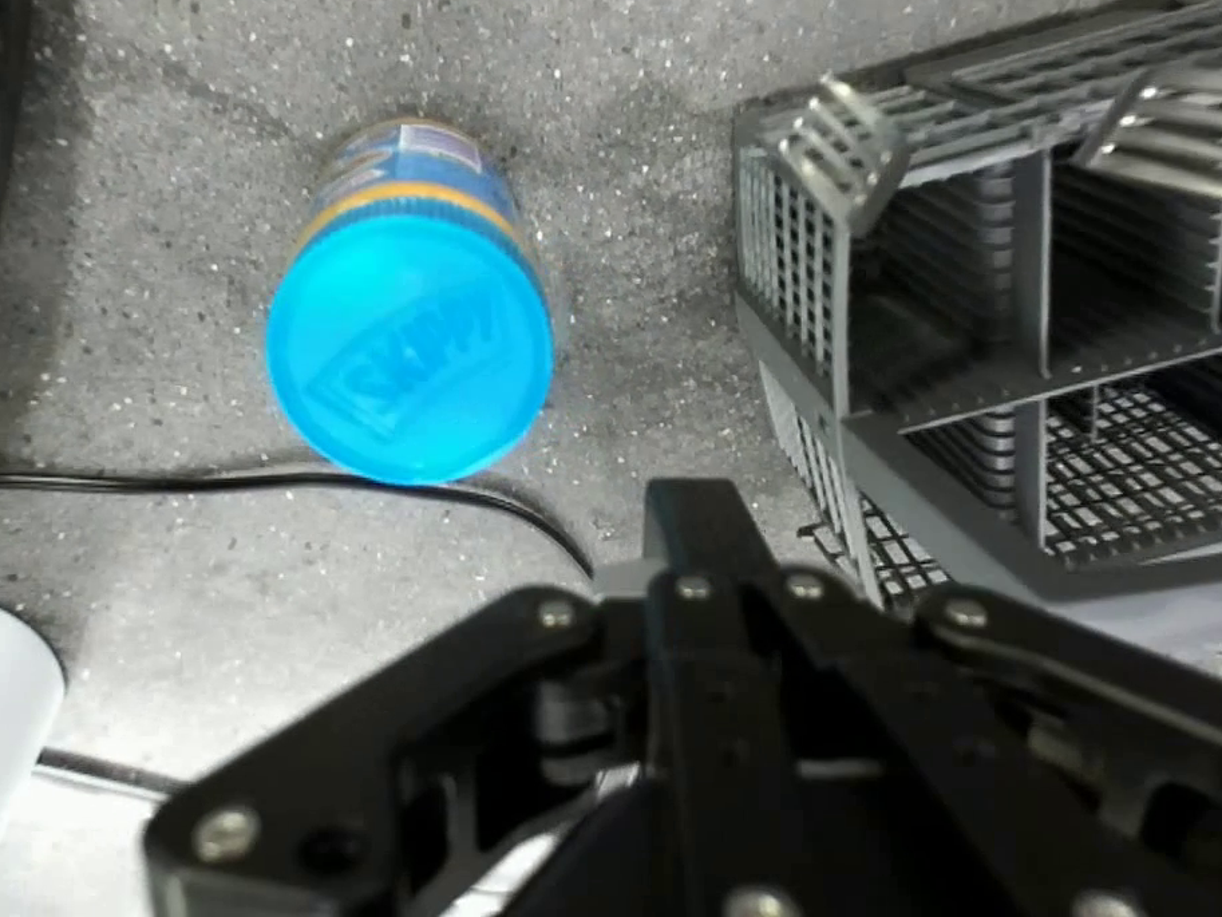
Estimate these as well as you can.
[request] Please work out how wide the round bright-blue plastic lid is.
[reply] 0.072 metres
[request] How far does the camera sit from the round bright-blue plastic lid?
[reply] 0.246 metres
